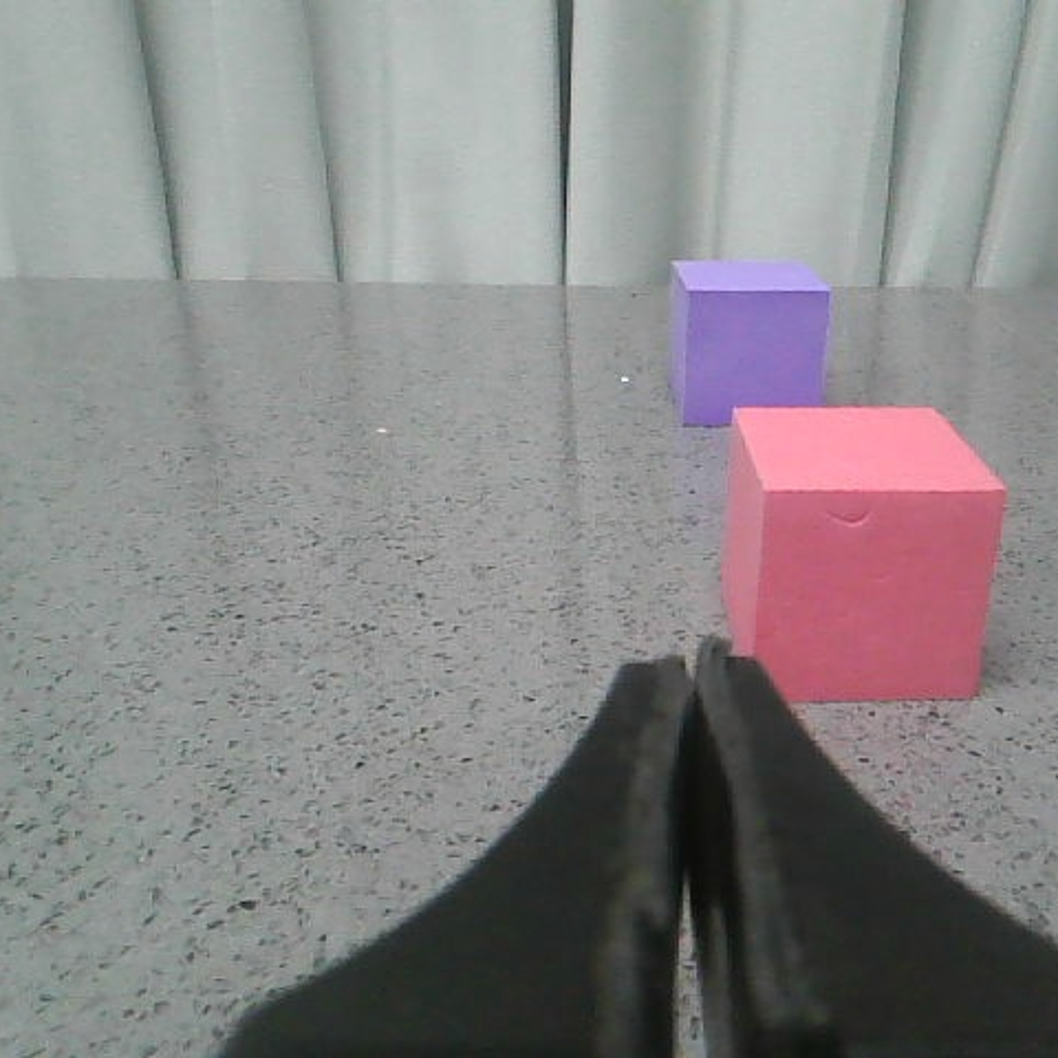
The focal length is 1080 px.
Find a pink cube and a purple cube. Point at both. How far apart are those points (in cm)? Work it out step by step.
Pink cube: pixel (865, 512), depth ≈ 25.6 cm
Purple cube: pixel (746, 318), depth ≈ 44.7 cm
Offset across the image ≈ 7.7 cm
Depth offset = 44.7 - 25.6 = 19.1 cm
Straight-line distance = √(offset across the image² + depth offset²) = √(7.7² + 19.1²) = 20.6 cm
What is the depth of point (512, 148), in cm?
67.2
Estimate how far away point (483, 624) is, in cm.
30.9
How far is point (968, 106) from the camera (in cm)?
68.3
